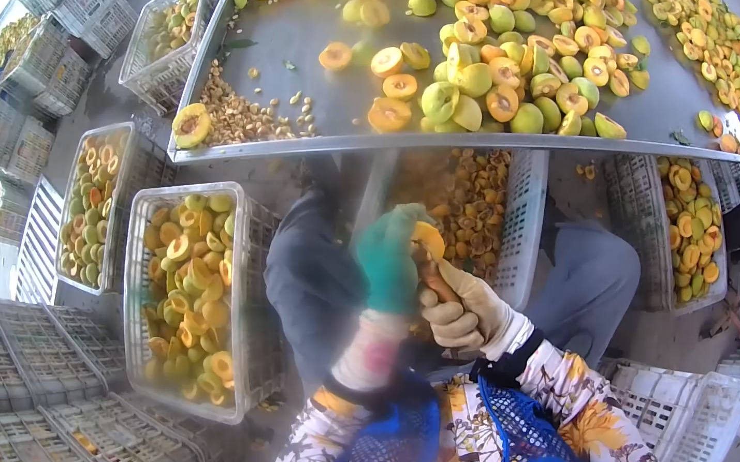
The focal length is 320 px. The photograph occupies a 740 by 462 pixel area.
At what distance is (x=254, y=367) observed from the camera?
2.162ft

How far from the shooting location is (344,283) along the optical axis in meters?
0.482

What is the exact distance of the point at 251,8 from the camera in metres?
0.605

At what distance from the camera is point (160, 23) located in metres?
0.987

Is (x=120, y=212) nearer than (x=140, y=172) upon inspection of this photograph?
Yes

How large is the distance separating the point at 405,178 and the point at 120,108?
58.64 inches

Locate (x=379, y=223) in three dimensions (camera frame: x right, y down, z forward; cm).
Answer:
(1.0, -0.8, 34.1)

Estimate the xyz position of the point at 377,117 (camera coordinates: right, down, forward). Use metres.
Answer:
(0.011, -0.171, 0.460)

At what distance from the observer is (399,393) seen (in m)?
0.375

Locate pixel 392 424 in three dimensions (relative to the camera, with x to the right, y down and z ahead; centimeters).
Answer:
(2.5, 21.9, 31.0)

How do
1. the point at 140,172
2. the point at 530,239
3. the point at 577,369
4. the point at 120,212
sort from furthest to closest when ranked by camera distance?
the point at 140,172
the point at 120,212
the point at 530,239
the point at 577,369

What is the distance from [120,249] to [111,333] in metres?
0.427

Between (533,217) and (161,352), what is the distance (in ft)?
3.019

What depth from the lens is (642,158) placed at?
0.662m

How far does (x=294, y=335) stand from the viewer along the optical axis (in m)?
0.454

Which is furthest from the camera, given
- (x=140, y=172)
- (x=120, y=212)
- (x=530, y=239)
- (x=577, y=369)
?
(x=140, y=172)

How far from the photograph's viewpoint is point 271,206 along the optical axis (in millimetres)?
941

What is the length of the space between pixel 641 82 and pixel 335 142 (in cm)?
70.3

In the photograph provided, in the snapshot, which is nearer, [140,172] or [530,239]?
[530,239]

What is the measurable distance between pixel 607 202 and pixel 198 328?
4.047 ft

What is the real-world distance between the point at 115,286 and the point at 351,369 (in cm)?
83.8

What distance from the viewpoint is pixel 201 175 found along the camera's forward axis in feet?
3.236
